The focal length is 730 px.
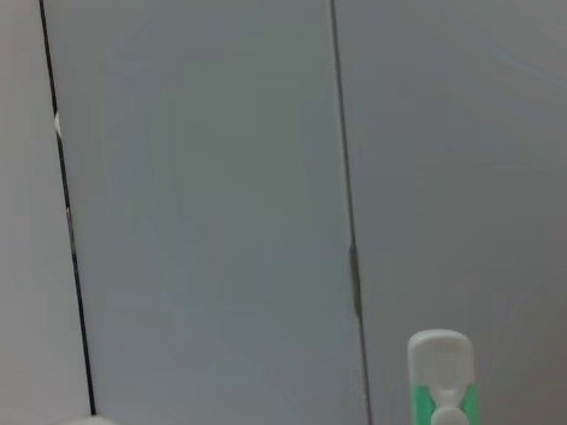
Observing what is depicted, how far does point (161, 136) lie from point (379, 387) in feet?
0.905

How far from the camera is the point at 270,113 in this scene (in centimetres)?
50.1

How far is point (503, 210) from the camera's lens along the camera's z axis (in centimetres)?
38.1

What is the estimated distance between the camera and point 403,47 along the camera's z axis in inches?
16.03

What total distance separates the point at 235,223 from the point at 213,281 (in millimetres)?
62

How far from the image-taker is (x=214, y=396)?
615 mm

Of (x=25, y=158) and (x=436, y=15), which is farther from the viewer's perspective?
(x=25, y=158)

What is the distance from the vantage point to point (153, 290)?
2.172ft

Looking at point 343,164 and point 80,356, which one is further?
point 80,356

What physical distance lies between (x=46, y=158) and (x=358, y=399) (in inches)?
16.80

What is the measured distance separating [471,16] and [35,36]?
0.500m

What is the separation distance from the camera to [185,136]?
58.2 cm

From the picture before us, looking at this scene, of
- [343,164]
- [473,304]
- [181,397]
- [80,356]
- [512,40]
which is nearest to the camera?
[512,40]

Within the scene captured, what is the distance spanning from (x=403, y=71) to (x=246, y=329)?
250 mm

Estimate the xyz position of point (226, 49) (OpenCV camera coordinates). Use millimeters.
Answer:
(-41, -117, 523)

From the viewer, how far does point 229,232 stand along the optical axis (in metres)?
0.562

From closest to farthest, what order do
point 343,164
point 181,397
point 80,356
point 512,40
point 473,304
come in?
point 512,40, point 473,304, point 343,164, point 181,397, point 80,356

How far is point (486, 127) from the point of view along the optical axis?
0.379 metres

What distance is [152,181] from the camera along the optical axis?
2.072 feet

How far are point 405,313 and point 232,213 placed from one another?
0.168m

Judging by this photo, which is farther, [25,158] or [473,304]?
[25,158]

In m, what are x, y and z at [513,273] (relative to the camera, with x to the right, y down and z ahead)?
(0.119, 0.032, 0.384)

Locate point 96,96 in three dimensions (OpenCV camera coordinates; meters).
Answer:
(-0.174, -0.108, 0.678)
